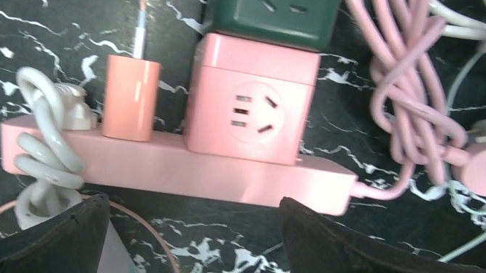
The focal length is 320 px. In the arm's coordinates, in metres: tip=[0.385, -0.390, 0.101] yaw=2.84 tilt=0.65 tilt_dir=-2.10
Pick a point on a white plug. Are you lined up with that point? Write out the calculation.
White plug: pixel (72, 111)
Going straight down, the gripper lands at: (184, 185)
Gap right in the picture ≈ -0.058 m
Gap up in the picture ≈ 0.041 m
Picture right, in the arm's axes = (cos(yaw), sin(yaw)) = (cos(2.84), sin(2.84)) = (-0.955, 0.297)
Picture up, in the arm's axes = (-sin(yaw), cos(yaw)) = (-0.297, -0.955)
Move = gap right × picture right + gap up × picture up = -0.058 × (-0.955, 0.297) + 0.041 × (-0.297, -0.955) = (0.043, -0.056) m
Goal = tip + move = (0.385, -0.390) + (0.043, -0.056) = (0.428, -0.446) m
Length of the move = √(0.043² + (-0.056)²) = 0.071 m
Lined up (within 0.02 m)? 0.071 ≥ 0.02, so no
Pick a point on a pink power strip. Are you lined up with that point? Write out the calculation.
Pink power strip: pixel (185, 163)
Going straight down, the gripper lands at: (184, 185)
Gap right in the picture ≈ 0.001 m
Gap up in the picture ≈ 0.013 m
Picture right, in the arm's axes = (cos(yaw), sin(yaw)) = (cos(2.84), sin(2.84)) = (-0.955, 0.297)
Picture up, in the arm's axes = (-sin(yaw), cos(yaw)) = (-0.297, -0.955)
Move = gap right × picture right + gap up × picture up = 0.001 × (-0.955, 0.297) + 0.013 × (-0.297, -0.955) = (-0.005, -0.012) m
Goal = tip + move = (0.385, -0.390) + (-0.005, -0.012) = (0.380, -0.402) m
Length of the move = √((-0.005)² + (-0.012)²) = 0.013 m
Lined up (within 0.02 m)? 0.013 < 0.02, so yes
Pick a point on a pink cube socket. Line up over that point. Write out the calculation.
Pink cube socket: pixel (254, 107)
Going straight down, the gripper lands at: (184, 185)
Gap right in the picture ≈ 0.034 m
Gap up in the picture ≈ 0.043 m
Picture right, in the arm's axes = (cos(yaw), sin(yaw)) = (cos(2.84), sin(2.84)) = (-0.955, 0.297)
Picture up, in the arm's axes = (-sin(yaw), cos(yaw)) = (-0.297, -0.955)
Move = gap right × picture right + gap up × picture up = 0.034 × (-0.955, 0.297) + 0.043 × (-0.297, -0.955) = (-0.045, -0.031) m
Goal = tip + move = (0.385, -0.390) + (-0.045, -0.031) = (0.340, -0.421) m
Length of the move = √((-0.045)² + (-0.031)²) = 0.055 m
Already lined up (within 0.02 m)? 0.055 ≥ 0.02, so no
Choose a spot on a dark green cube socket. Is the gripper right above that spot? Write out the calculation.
Dark green cube socket: pixel (274, 12)
Going straight down, the gripper lands at: (184, 185)
Gap right in the picture ≈ 0.037 m
Gap up in the picture ≈ 0.086 m
Picture right, in the arm's axes = (cos(yaw), sin(yaw)) = (cos(2.84), sin(2.84)) = (-0.955, 0.297)
Picture up, in the arm's axes = (-sin(yaw), cos(yaw)) = (-0.297, -0.955)
Move = gap right × picture right + gap up × picture up = 0.037 × (-0.955, 0.297) + 0.086 × (-0.297, -0.955) = (-0.061, -0.071) m
Goal = tip + move = (0.385, -0.390) + (-0.061, -0.071) = (0.324, -0.461) m
Length of the move = √((-0.061)² + (-0.071)²) = 0.094 m
Lined up (within 0.02 m)? 0.094 ≥ 0.02, so no
